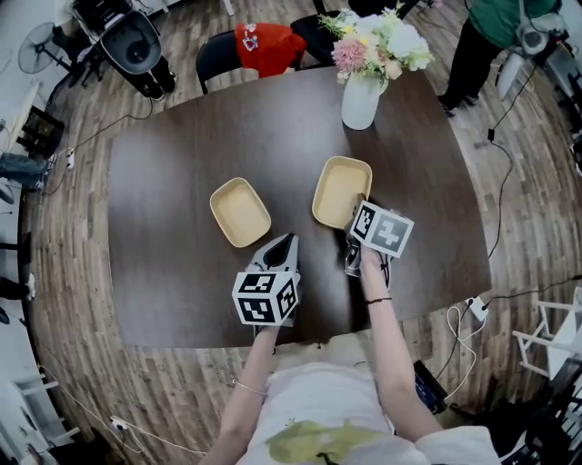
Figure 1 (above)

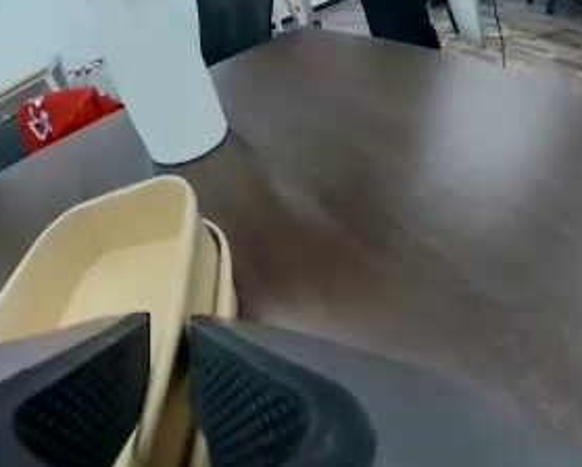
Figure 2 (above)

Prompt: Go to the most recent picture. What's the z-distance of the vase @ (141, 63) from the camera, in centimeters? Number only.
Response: 21.3

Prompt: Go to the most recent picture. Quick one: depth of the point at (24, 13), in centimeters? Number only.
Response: 157.0

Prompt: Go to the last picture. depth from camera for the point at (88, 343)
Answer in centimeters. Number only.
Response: 7.6

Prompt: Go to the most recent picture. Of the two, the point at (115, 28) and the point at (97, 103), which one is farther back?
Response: point at (97, 103)

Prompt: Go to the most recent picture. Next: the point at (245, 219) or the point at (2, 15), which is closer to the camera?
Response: point at (245, 219)

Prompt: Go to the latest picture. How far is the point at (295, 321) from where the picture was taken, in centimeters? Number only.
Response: 17.3

